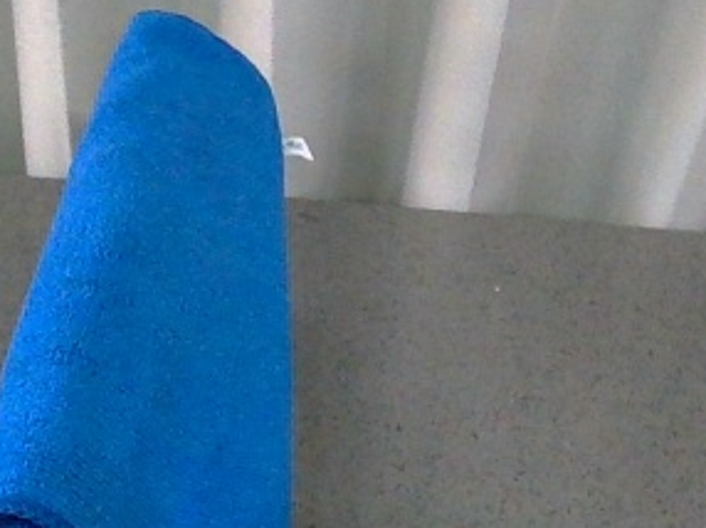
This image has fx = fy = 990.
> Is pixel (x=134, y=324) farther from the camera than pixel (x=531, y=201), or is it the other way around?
pixel (x=531, y=201)
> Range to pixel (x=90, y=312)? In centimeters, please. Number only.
29.9
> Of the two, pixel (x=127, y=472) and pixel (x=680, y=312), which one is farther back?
pixel (x=680, y=312)
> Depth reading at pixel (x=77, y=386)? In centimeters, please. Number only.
27.8
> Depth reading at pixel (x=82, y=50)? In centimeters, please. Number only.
62.6
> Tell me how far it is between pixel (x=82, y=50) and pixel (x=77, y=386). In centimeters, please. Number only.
40.2
